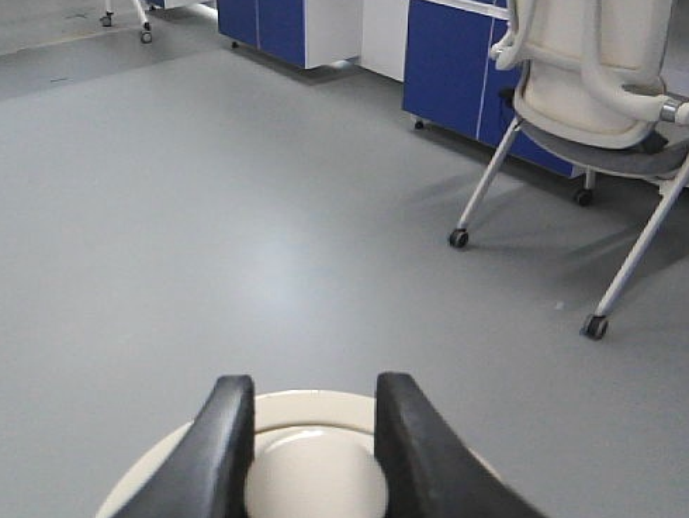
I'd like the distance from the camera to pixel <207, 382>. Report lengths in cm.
155.6 cm from the camera.
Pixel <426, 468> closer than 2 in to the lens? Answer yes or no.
No.
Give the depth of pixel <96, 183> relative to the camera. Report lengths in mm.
That's 2381 mm.
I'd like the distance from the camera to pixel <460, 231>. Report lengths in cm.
Roughly 205.0 cm.
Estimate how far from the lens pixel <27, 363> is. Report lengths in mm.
1601 mm or so.
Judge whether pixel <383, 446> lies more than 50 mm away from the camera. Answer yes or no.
Yes.
